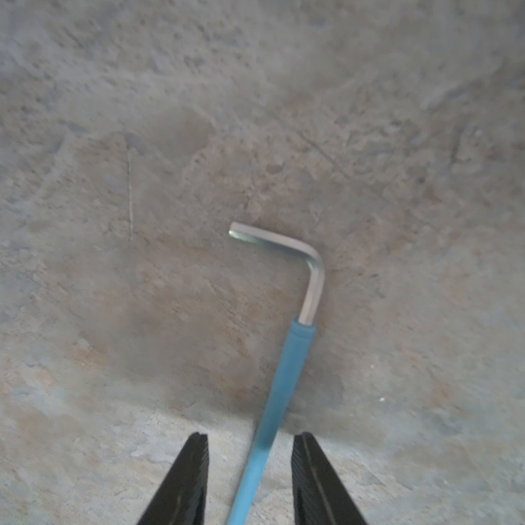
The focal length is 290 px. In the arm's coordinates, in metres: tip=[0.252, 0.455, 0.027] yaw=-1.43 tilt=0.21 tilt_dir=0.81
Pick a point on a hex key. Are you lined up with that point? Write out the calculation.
Hex key: at (278, 386)
Spot straight below the gripper: (256, 428)
Gap right in the image ≈ 0.008 m
Gap up in the image ≈ 0.018 m
Image right, in the arm's axes = (cos(yaw), sin(yaw)) = (cos(-1.43), sin(-1.43)) = (0.140, -0.990)
Image up, in the arm's axes = (-sin(yaw), cos(yaw)) = (0.990, 0.140)
Move = gap right × image right + gap up × image up = 0.008 × (0.140, -0.990) + 0.018 × (0.990, 0.140) = (0.019, -0.005) m
Target = tip + move = (0.252, 0.455) + (0.019, -0.005) = (0.271, 0.450) m
Distance to move = √(0.019² + (-0.005)²) = 0.01965 m
Lined up (within 0.02 m)? 0.01965 < 0.02, so yes
